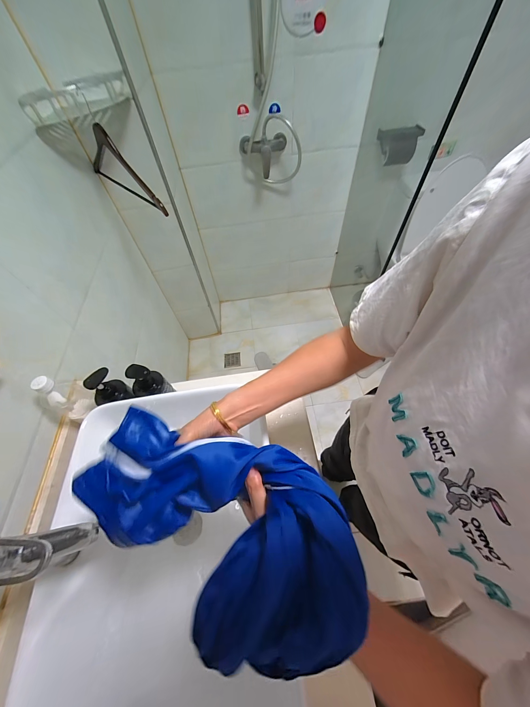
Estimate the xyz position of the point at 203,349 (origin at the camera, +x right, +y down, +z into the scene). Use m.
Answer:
(-0.409, -0.026, 1.640)

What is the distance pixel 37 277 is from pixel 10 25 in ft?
1.89

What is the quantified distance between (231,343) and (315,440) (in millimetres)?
813

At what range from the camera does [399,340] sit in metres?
0.26

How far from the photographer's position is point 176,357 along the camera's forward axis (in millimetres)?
1383

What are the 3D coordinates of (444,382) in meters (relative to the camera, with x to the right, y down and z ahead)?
(0.148, 0.024, 0.205)

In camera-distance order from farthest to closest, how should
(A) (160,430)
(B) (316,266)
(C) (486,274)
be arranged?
1. (B) (316,266)
2. (A) (160,430)
3. (C) (486,274)

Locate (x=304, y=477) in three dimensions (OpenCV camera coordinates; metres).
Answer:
(0.042, 0.133, 0.266)

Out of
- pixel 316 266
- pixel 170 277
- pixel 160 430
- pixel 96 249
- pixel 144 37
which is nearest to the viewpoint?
pixel 160 430

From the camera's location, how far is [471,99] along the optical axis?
3.378ft

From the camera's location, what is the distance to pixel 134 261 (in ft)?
3.62

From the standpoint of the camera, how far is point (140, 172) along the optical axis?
0.85 m

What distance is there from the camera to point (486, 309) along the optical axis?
0.574ft

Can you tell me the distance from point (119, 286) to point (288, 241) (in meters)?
0.99

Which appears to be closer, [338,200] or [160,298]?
[160,298]

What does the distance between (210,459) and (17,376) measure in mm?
488

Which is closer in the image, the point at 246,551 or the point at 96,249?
the point at 246,551

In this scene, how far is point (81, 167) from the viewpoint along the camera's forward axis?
30.44 inches

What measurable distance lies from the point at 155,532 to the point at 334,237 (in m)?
1.74

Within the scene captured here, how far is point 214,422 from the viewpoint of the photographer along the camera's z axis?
33.5 cm

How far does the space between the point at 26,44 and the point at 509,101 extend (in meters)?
1.65

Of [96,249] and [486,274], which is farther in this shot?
[96,249]

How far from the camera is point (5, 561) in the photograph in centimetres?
28.8
